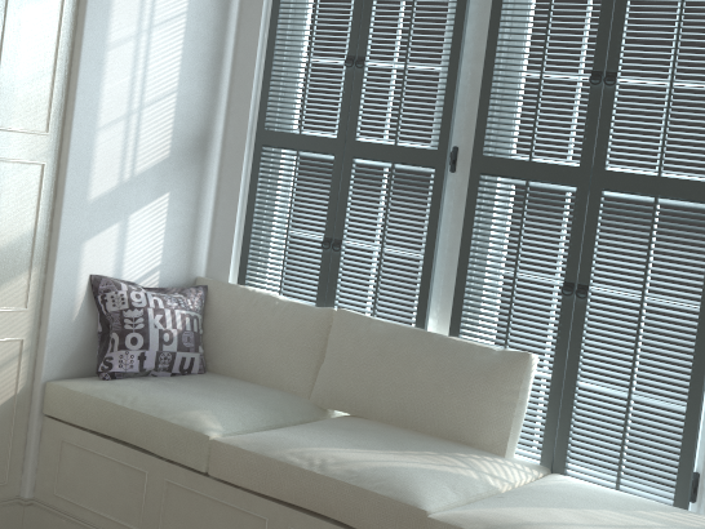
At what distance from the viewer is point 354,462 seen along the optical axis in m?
3.36

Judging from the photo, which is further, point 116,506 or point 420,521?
point 116,506

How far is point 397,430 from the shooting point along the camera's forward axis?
3.81 metres

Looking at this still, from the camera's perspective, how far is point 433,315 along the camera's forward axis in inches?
159

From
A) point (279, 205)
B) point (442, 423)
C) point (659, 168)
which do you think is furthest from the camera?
point (279, 205)

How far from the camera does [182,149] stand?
4343mm

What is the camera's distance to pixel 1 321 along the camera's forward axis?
12.6 ft

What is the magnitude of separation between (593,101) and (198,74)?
155 centimetres

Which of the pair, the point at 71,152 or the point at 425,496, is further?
the point at 71,152

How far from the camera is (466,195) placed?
3.88 metres

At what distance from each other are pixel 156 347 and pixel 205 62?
112 centimetres

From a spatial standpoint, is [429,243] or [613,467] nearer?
[613,467]

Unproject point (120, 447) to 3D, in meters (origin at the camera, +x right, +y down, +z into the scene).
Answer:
(-0.76, 0.60, 3.78)

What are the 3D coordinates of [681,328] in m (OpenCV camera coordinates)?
(0.98, 0.19, 3.48)

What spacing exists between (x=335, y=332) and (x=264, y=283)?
1.43 ft

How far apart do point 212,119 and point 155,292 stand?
72 cm

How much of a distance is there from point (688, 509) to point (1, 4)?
8.72 feet

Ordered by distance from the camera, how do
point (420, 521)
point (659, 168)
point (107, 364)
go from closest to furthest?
point (420, 521), point (659, 168), point (107, 364)

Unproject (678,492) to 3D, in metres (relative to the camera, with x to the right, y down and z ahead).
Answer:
(0.96, 0.67, 3.49)

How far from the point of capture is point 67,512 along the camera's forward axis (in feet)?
12.9

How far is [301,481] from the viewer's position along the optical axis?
3.34 m

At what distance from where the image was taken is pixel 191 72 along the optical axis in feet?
14.2

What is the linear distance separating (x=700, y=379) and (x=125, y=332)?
6.31 ft
